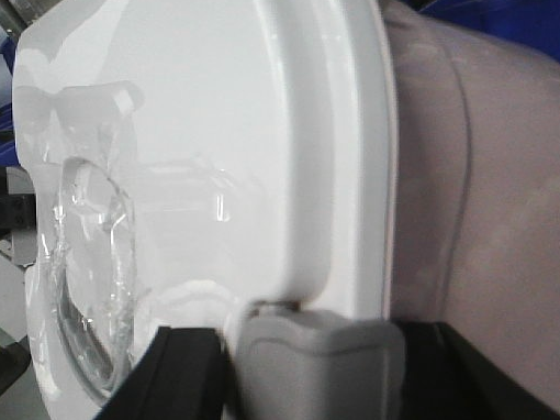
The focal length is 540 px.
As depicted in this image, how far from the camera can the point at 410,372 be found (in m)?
0.092

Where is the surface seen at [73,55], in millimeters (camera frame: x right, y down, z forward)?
(-62, -46, 166)

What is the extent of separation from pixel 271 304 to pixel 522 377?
74mm

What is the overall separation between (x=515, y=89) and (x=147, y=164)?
88 millimetres

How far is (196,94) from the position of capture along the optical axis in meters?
0.110

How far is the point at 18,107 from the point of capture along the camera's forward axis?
0.786 ft

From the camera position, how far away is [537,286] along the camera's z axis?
0.427 ft

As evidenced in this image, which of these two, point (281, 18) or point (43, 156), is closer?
point (281, 18)

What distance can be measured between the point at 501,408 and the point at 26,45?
22.0 cm

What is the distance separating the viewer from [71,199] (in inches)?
7.40

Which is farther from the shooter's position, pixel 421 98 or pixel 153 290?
pixel 153 290

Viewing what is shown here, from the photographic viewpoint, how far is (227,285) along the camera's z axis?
0.371ft

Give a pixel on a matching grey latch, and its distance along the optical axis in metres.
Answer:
(317, 352), 0.085 metres

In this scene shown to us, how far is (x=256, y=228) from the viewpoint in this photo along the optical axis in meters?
0.106

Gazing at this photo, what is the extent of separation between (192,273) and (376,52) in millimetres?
60

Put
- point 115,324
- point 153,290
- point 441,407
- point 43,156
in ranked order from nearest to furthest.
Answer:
point 441,407 → point 153,290 → point 115,324 → point 43,156

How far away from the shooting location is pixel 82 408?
0.206 meters

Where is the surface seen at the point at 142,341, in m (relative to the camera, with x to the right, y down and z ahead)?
(-0.039, 0.037, 0.155)
